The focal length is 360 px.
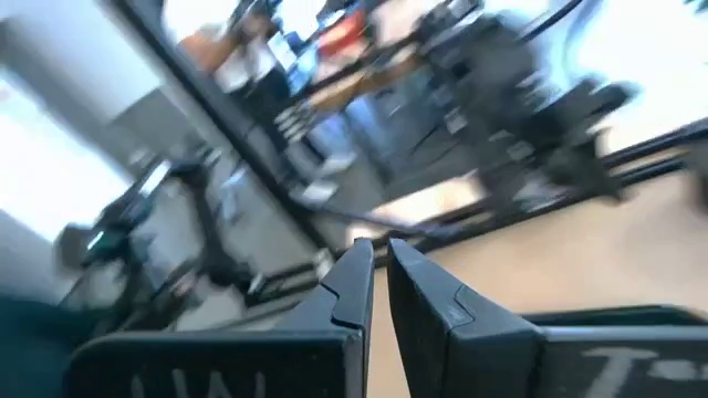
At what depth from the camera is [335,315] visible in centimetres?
6.2

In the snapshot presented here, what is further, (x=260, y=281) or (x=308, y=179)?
(x=308, y=179)

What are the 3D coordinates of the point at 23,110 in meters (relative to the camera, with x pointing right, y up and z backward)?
(-2.172, 0.562, -2.345)

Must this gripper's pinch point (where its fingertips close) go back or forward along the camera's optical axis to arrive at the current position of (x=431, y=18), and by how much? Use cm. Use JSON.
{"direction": "forward", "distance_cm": 48.4}

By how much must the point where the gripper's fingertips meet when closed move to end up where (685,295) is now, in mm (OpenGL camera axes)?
(452, -122, -390)

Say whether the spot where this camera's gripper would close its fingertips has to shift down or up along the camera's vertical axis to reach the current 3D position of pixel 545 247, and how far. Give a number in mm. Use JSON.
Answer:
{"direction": "down", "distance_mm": 75}

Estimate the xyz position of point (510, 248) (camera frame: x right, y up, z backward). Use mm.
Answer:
(297, -100, -683)

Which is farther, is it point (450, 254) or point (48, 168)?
point (48, 168)

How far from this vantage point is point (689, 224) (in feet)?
1.844

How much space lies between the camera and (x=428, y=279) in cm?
7.8

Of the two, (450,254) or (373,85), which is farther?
(373,85)

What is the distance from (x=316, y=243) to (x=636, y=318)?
0.539 m

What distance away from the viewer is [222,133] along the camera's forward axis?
1.908 ft

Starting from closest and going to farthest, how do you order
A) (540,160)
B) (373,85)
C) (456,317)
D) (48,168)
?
(456,317)
(540,160)
(373,85)
(48,168)

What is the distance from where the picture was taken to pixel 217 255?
0.806 m

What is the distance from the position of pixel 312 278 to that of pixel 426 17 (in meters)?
0.602

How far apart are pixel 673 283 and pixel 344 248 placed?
0.607 m

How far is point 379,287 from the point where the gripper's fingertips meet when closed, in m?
0.678

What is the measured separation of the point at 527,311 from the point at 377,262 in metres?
0.321

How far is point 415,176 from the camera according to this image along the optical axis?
2209mm

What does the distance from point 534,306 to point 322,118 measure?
1.552 m

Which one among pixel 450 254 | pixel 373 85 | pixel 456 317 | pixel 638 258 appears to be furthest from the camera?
pixel 373 85

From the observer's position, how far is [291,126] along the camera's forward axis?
2048 mm

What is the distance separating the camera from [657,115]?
2.404ft

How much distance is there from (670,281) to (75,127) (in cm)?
328.3

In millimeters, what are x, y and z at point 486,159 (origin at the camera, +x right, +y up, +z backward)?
(236, 64, -645)

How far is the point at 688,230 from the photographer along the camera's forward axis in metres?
0.558
